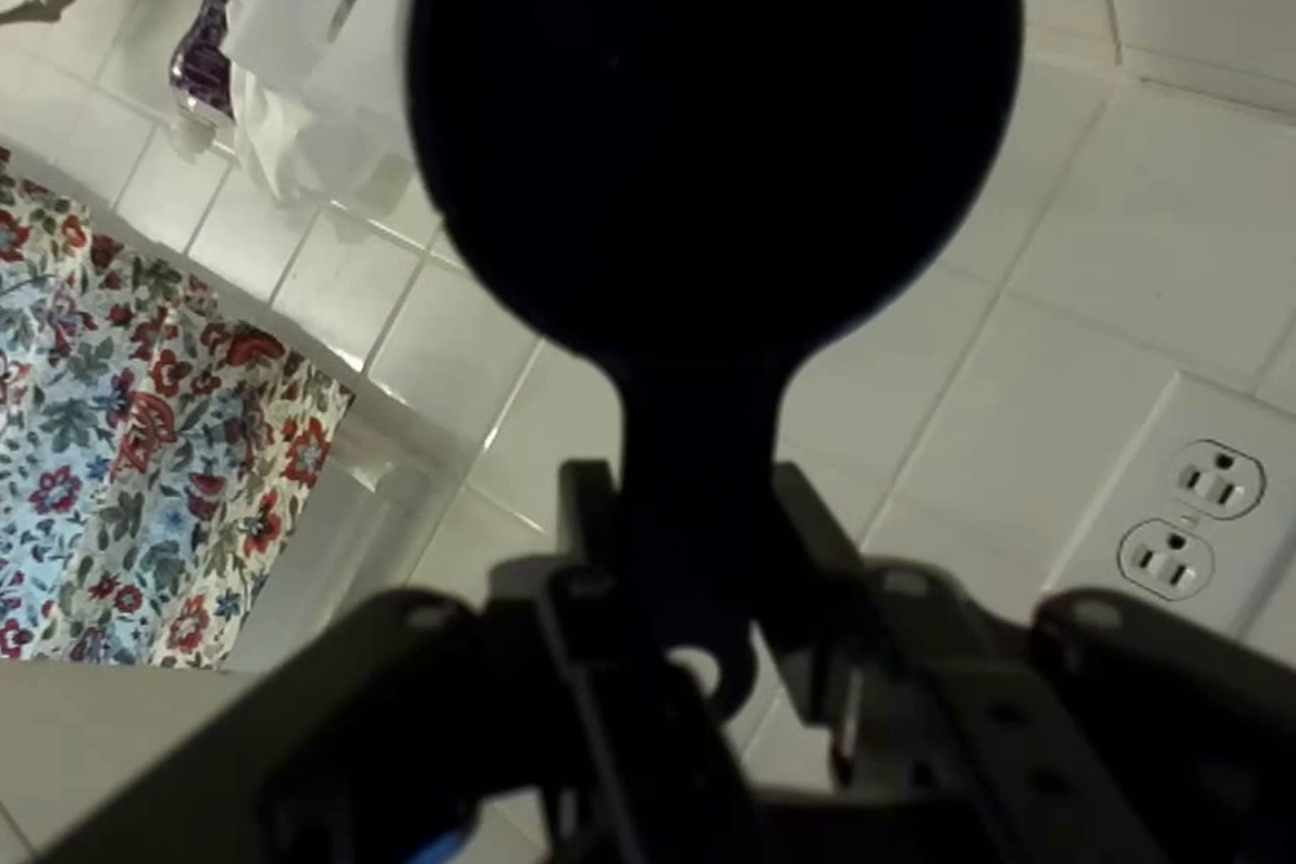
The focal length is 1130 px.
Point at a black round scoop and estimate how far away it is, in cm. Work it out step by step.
Location: (718, 34)
Edges: (438, 207), (966, 207)
Apparent size = 966 - 438 = 528 px
True size: about 6.6 cm
Distance from the camera = focal length * true size / apparent size = 1130 * 6.6 / 528 = 14.1 cm
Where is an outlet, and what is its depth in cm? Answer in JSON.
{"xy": [1225, 474], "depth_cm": 48.2}
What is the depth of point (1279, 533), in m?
0.47
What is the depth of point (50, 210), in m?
0.85
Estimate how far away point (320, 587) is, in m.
0.72
